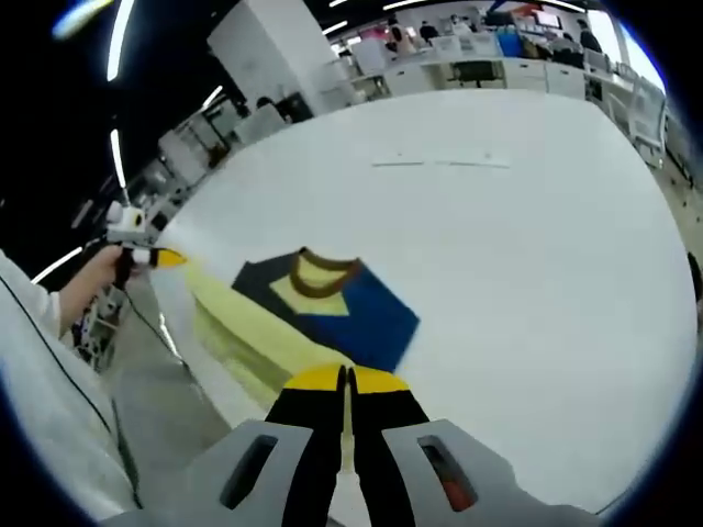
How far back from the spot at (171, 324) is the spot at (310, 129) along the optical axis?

roughly 508 millimetres

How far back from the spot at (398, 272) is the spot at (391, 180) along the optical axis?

roughly 133 millimetres

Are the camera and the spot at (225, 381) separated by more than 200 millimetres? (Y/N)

Y

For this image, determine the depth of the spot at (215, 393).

roughly 298 millimetres

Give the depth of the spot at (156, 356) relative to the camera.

roughly 433 millimetres

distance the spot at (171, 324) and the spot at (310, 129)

roughly 1019 millimetres

